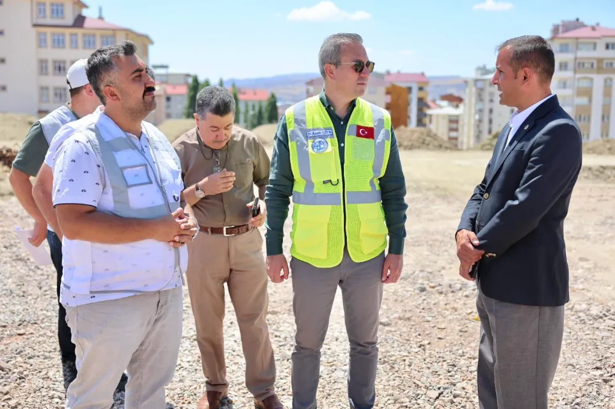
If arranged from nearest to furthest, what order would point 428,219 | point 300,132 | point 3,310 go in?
point 300,132
point 3,310
point 428,219

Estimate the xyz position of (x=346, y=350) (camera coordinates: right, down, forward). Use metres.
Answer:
(0.32, 1.20, 5.00)

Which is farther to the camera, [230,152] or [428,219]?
[428,219]

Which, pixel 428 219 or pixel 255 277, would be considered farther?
pixel 428 219

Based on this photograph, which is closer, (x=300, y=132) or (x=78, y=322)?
(x=78, y=322)

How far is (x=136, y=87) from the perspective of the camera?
2.74 metres

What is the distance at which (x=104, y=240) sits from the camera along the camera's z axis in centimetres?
259

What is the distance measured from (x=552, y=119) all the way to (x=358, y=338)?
63.6 inches

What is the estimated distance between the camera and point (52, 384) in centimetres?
430

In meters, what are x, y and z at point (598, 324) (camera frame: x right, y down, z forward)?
(2.66, 1.10, 5.55)

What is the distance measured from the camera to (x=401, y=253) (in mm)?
3568

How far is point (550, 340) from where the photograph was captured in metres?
2.87

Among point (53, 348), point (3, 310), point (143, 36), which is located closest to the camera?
point (53, 348)

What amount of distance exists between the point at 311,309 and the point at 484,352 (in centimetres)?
97

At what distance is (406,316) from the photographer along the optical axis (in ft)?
19.5

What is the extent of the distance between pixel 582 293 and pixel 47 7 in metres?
57.4

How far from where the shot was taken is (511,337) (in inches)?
114

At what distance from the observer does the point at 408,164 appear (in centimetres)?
2281

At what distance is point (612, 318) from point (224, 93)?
4272 millimetres

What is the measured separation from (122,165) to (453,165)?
67.5 ft

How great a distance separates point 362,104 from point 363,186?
1.65ft

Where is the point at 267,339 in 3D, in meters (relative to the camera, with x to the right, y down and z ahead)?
(-0.27, 0.90, 4.02)

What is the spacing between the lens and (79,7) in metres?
56.8
